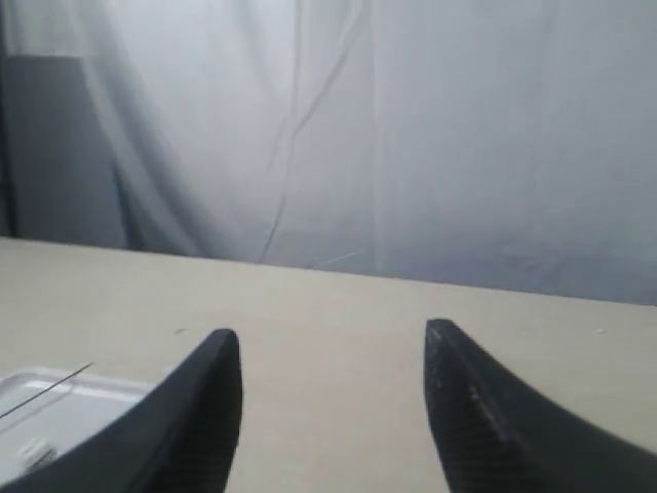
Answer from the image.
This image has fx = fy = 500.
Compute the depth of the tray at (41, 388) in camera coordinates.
Roughly 0.552 meters.
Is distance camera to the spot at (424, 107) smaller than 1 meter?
Yes.
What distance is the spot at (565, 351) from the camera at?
Roughly 0.567 meters.
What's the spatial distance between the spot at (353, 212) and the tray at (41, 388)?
Roughly 0.513 meters.
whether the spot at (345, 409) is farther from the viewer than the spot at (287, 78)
No.
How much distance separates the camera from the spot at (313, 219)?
Roughly 0.905 meters.
